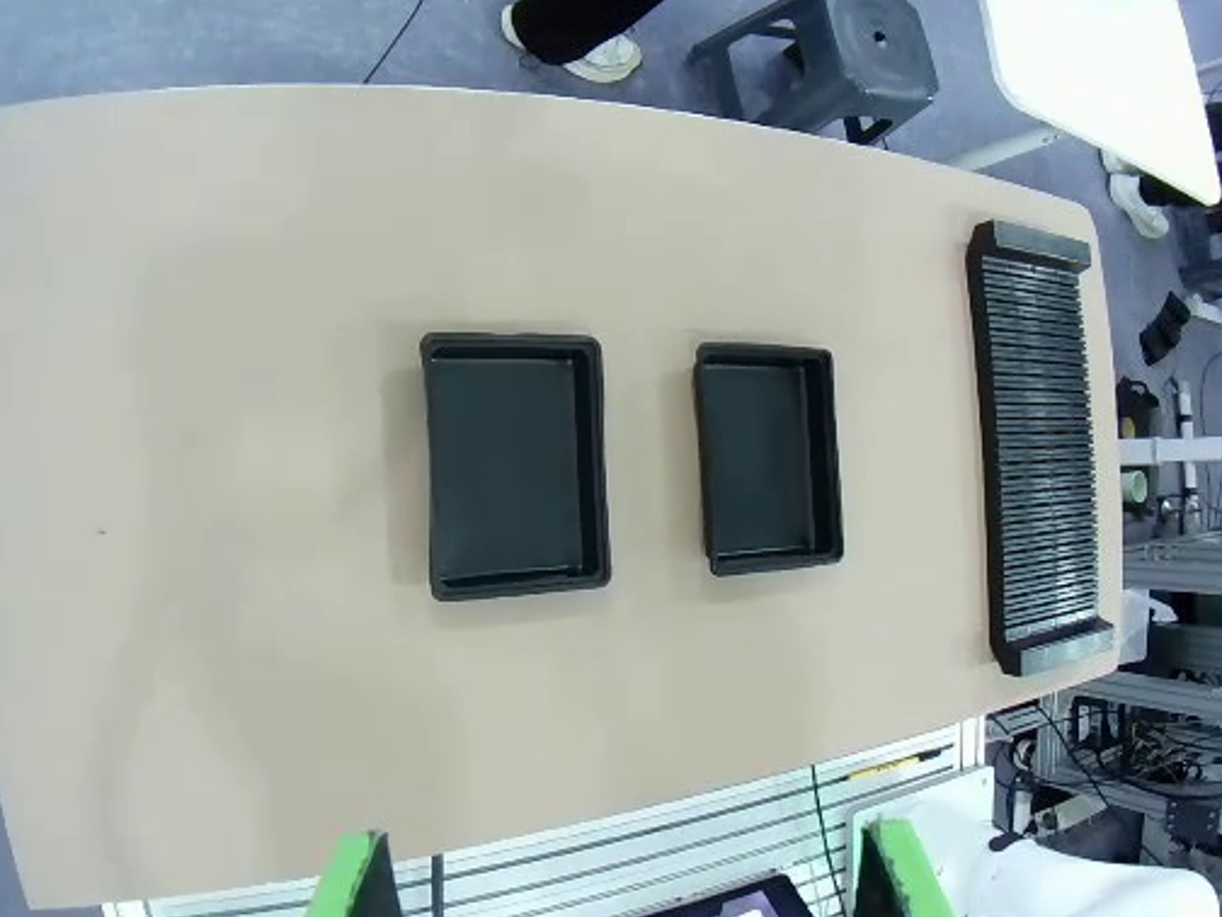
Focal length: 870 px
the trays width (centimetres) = 13.0
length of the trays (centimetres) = 19.1
